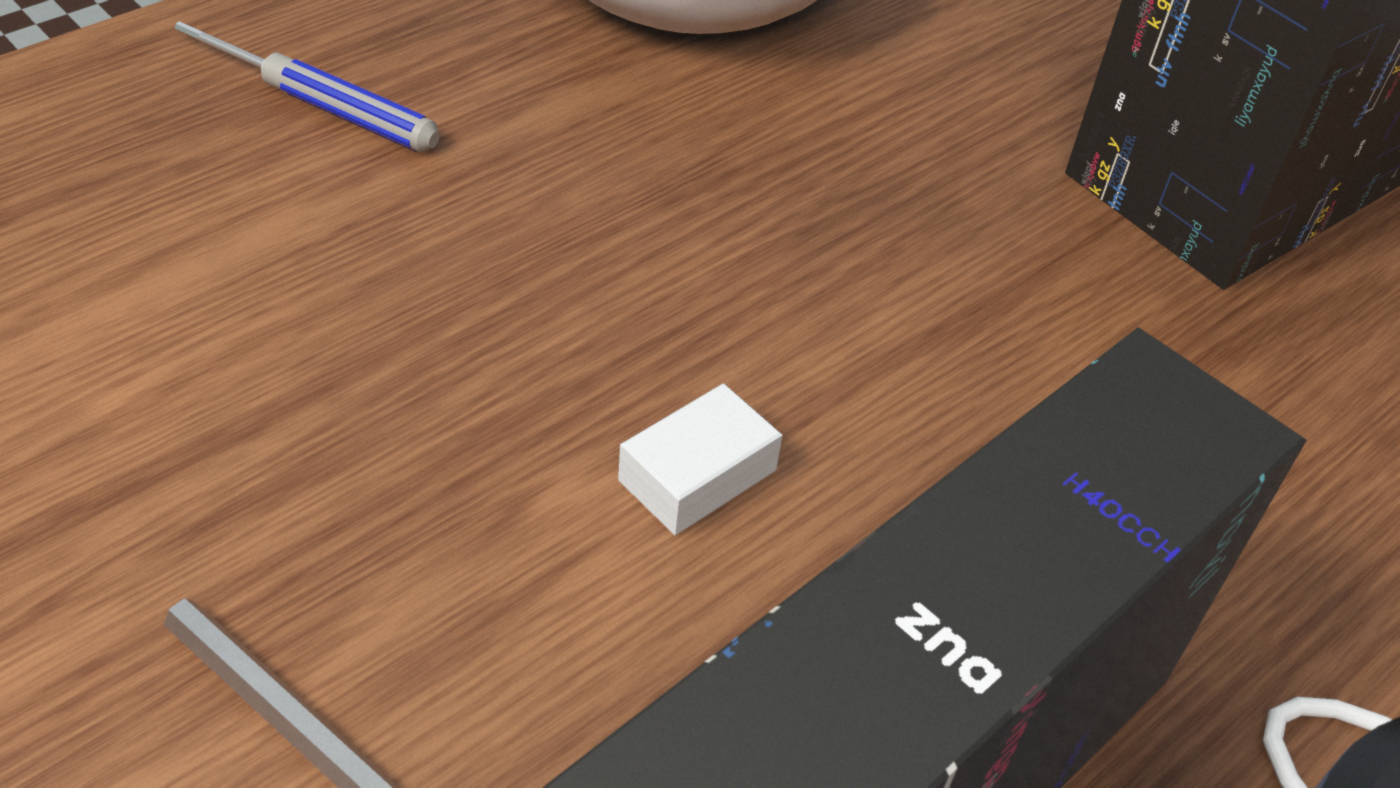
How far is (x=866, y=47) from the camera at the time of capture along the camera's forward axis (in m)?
0.49

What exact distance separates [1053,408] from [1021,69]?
0.25m

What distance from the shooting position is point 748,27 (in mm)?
473

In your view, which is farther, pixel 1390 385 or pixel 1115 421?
pixel 1390 385

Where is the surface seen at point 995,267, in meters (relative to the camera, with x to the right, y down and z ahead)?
(0.085, -0.036, 0.422)

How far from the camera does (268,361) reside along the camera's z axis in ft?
1.23

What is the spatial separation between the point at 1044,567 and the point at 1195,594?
5.6 centimetres

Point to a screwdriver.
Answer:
[334, 95]

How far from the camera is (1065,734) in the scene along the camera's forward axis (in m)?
0.27

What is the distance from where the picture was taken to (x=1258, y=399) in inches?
15.50

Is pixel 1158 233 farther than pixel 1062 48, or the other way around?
pixel 1062 48

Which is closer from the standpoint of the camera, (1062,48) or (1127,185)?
(1127,185)

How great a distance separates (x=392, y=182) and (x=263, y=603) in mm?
148

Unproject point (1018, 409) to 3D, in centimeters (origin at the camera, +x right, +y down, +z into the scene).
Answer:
(8.4, 0.4, 38.4)

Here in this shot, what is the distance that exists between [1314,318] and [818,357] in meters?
0.15

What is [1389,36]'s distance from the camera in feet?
1.24

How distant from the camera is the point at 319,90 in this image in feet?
1.44

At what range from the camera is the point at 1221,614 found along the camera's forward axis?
344 millimetres
